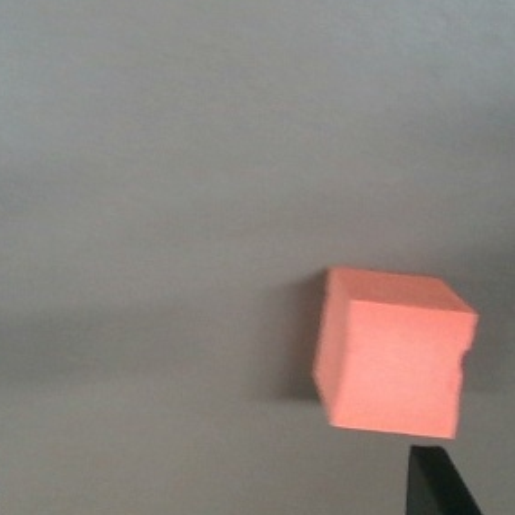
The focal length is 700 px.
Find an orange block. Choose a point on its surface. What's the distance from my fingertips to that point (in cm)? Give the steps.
Where the fingertips would meet: pixel (202, 483), depth ~ 16.4 cm
Orange block: pixel (394, 342), depth ~ 31.6 cm
Forward = object depth - fingertip depth = 31.6 - 16.4 = 15.2 cm
Right of the fingertips ~ 7.7 cm
Down from the fingertips ~ -0.7 cm
Total distance = sqrt(forward**2 + right**2 + down**2) = sqrt(15.2**2 + 7.7**2 + (-0.7)**2) = 17.1 cm
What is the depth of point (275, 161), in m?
0.358
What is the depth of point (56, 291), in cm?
36.8
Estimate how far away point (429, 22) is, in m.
0.346
